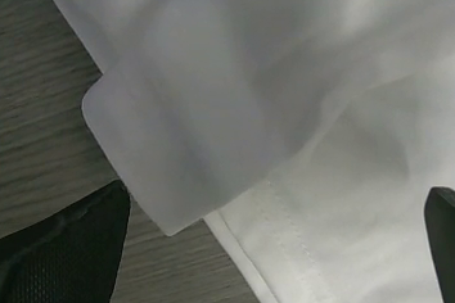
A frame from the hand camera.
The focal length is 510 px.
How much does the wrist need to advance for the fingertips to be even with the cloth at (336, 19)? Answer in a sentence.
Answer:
The approach-axis offset between the TCP and the cloth is 2.8 cm.
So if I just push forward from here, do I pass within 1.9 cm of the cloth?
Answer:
no
